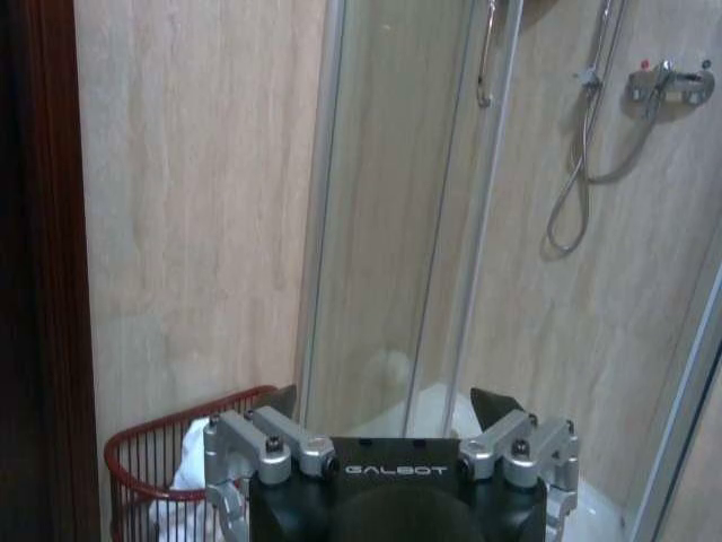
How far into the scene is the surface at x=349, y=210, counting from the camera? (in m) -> 0.963
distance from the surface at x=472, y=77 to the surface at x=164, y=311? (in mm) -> 757
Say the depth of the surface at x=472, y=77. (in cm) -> 69.7
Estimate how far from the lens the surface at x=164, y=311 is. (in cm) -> 83.6
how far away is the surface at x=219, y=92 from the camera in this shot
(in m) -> 0.810
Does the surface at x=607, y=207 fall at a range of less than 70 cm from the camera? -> No
